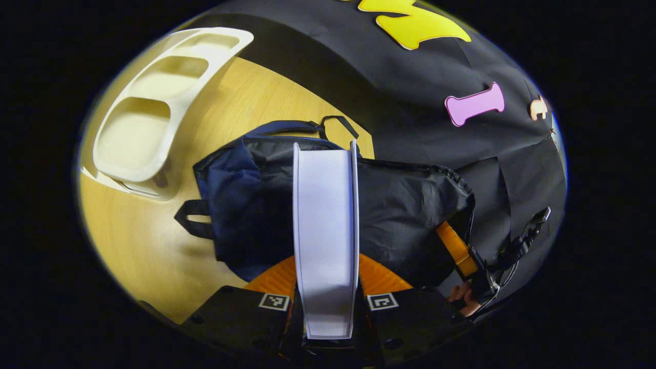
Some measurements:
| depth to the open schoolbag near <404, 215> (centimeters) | 22.1 |
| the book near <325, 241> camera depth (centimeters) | 9.8 |
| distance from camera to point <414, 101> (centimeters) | 39.4 |
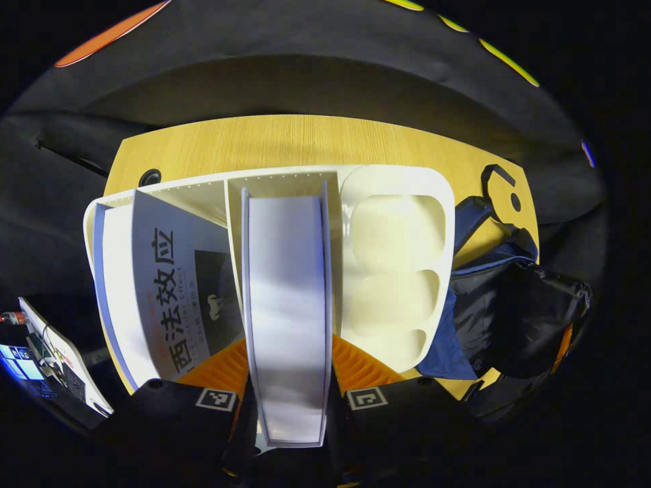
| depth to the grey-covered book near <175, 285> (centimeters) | 10.2 |
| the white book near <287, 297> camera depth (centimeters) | 9.6 |
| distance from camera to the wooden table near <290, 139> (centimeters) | 32.5 |
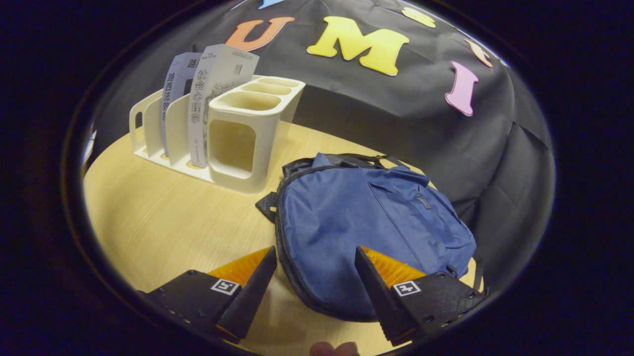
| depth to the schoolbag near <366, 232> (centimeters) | 20.8 |
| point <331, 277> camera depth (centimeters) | 15.0 |
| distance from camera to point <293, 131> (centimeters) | 55.6 |
